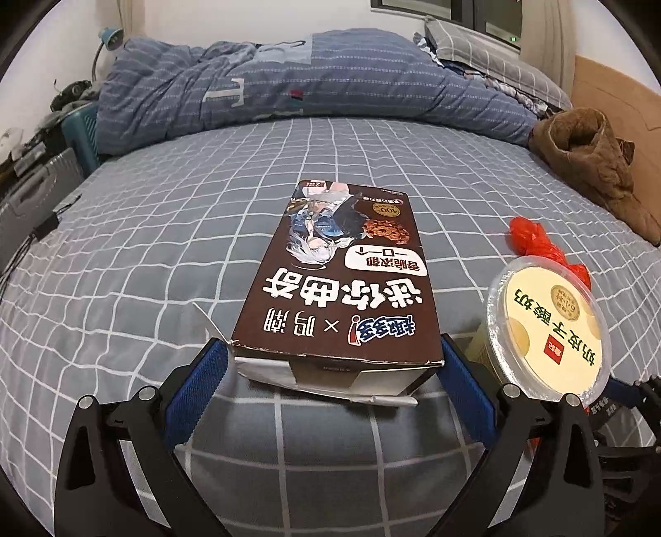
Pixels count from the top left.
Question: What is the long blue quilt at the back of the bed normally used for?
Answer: Keeping warm in bed

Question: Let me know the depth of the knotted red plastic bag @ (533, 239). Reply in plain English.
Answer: The camera sees the knotted red plastic bag @ (533, 239) at a depth of 17.0 cm.

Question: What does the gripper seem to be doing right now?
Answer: Gripping or releasing a brown box

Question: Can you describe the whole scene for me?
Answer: A bed with a grey checked sheet fills most of the view, with a blue striped quilt bundled along the back and a pillow behind it. A brown printed box sits between the gripper's blue-padded fingers, with a round clear tub and a red plastic bag to its right. A brown piece of fabric lies at the right edge, and a grey case and other items are beside the bed on the left.

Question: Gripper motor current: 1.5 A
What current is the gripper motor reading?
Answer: 1.5 A

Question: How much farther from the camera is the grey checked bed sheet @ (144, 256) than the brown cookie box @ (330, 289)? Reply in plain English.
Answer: The grey checked bed sheet @ (144, 256) is more remote from the camera than the brown cookie box @ (330, 289) by 8.6 cm.

